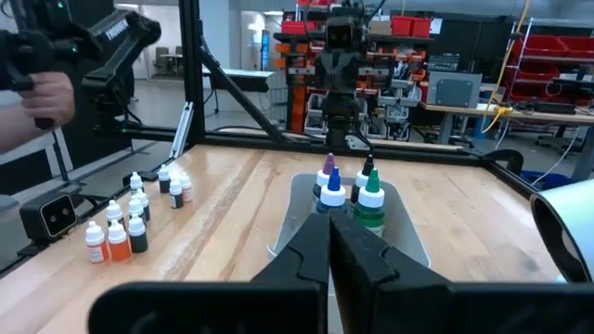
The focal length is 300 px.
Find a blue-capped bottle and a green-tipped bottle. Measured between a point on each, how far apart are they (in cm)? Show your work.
Blue-capped bottle: pixel (332, 195), depth ~ 32.5 cm
Green-tipped bottle: pixel (369, 214), depth ~ 33.2 cm
Difference in the image plane ~ 4.7 cm
Depth difference = 33.2 - 32.5 = 0.7 cm
Straight-line distance = sqrt(difference in the image plane**2 + depth difference**2) = sqrt(4.7**2 + 0.7**2) = 4.8 cm
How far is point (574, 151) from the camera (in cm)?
317.7
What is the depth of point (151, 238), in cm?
39.3
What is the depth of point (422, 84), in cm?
222.7
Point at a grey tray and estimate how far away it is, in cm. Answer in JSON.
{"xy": [401, 236], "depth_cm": 31.8}
